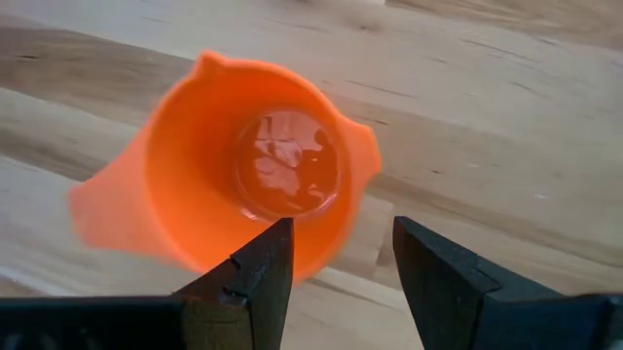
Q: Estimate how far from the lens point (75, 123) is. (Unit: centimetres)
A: 19.1 cm
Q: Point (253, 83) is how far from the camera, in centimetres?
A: 12.4 cm
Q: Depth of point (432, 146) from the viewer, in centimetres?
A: 15.0 cm
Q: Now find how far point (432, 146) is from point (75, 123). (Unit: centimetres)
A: 20.8 cm
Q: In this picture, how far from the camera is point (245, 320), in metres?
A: 0.055 m
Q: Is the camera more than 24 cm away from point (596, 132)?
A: no
